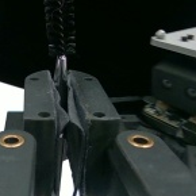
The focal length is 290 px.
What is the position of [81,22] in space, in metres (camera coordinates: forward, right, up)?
(1.141, -0.065, 0.289)

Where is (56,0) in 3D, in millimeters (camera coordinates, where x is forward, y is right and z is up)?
(109, -16, 36)

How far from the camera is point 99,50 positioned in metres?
1.145

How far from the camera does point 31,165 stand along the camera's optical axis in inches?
2.55

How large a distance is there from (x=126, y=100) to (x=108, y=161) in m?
0.161

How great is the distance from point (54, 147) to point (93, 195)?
0.062ft

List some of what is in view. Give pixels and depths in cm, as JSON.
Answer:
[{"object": "brush", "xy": [58, 7], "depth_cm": 11.0}]

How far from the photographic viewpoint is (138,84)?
3.688 feet

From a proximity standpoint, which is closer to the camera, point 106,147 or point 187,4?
point 106,147

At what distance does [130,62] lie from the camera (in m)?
1.115

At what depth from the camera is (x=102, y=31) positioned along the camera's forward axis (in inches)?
44.17

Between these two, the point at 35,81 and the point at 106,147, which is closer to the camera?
the point at 106,147

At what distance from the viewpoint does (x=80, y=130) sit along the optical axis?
3.36 inches

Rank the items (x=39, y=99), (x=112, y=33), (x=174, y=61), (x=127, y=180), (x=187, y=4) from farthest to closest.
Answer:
(x=112, y=33)
(x=187, y=4)
(x=174, y=61)
(x=39, y=99)
(x=127, y=180)

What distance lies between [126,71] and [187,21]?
0.840 feet

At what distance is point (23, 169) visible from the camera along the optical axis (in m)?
0.063

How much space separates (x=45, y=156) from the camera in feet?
0.280
